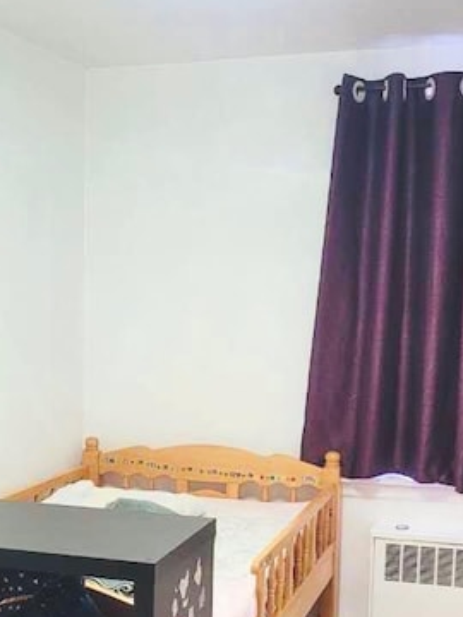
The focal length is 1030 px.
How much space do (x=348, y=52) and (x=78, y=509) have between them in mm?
2629

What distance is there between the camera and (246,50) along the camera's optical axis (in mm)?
4120

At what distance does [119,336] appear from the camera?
445 centimetres

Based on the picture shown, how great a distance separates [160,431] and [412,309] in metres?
1.19

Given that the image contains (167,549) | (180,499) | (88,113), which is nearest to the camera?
(167,549)

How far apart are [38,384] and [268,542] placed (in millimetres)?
1203

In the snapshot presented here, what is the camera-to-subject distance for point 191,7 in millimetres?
3465

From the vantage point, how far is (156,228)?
441 cm

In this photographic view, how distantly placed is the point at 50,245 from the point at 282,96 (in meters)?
1.09

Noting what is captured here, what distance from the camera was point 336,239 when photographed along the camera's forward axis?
4099 mm

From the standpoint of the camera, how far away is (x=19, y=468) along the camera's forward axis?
12.6 feet

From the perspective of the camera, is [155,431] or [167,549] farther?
[155,431]

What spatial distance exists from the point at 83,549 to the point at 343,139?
2.67 metres

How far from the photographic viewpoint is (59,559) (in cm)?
171

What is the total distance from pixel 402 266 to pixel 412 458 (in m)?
0.74

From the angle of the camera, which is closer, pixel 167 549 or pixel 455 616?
pixel 167 549

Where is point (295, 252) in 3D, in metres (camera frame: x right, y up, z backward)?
(0.26, 0.22, -4.25)

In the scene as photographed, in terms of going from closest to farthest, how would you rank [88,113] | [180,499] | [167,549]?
1. [167,549]
2. [180,499]
3. [88,113]

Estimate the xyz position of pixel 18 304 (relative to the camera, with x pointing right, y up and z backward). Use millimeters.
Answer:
(-794, 13, -3857)

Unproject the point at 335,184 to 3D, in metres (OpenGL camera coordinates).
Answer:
(0.39, 0.46, -4.10)

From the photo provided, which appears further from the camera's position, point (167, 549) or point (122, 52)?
point (122, 52)

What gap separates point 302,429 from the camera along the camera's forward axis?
4.22 metres

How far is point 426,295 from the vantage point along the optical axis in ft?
13.1
